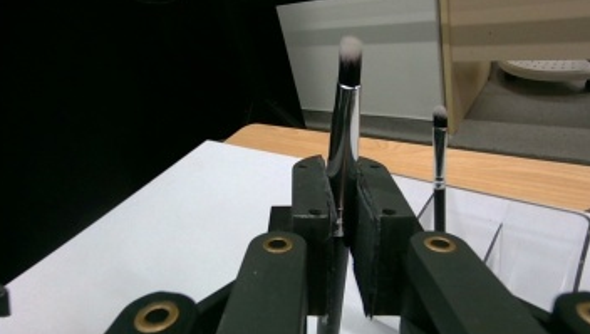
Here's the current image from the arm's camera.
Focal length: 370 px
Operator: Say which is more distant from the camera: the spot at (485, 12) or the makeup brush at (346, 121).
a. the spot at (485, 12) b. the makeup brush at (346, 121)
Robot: a.
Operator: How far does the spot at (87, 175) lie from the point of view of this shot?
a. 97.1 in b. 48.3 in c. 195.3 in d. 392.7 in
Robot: b.
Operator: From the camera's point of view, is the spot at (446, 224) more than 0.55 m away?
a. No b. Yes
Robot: a.
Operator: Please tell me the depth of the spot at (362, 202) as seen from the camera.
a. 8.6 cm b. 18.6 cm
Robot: a.
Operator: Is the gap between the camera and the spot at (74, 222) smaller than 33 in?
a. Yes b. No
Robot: b.
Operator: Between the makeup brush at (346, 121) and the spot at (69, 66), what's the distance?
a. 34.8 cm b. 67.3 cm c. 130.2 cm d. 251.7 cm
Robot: c.
